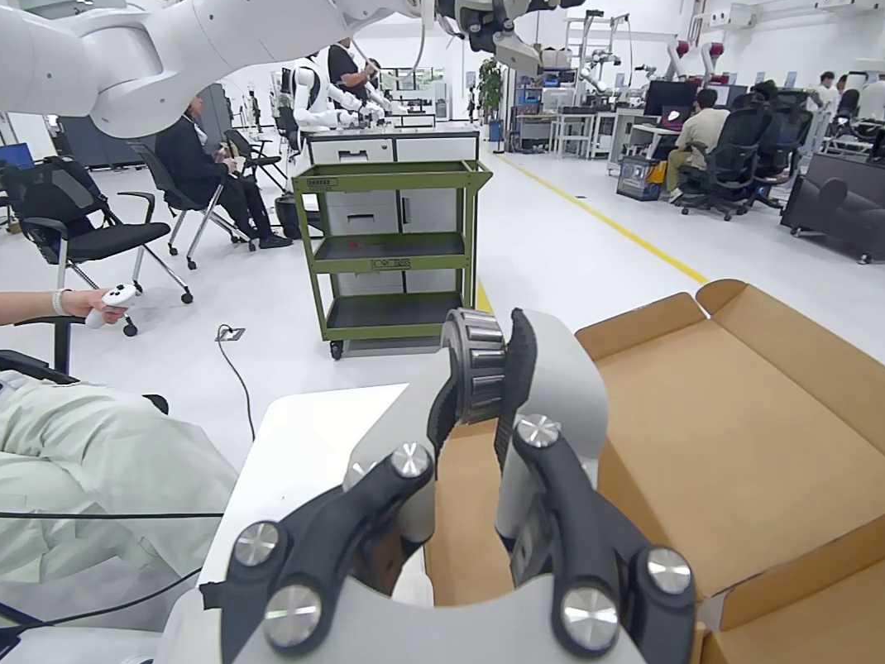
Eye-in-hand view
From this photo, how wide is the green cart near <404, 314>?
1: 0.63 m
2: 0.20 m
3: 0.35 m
1
